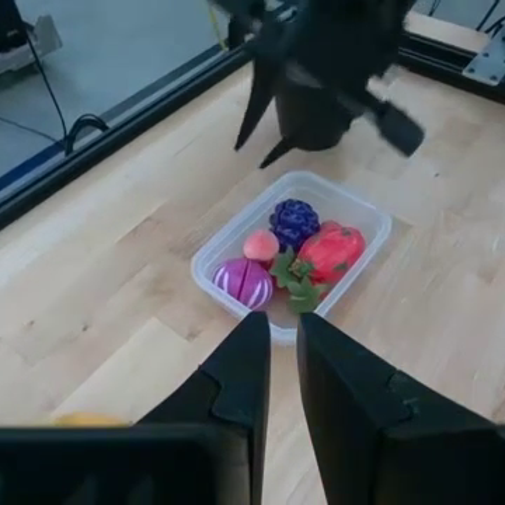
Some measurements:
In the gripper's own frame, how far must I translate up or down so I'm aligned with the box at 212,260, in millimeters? Down 88 mm
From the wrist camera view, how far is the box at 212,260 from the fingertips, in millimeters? Roughly 304 mm
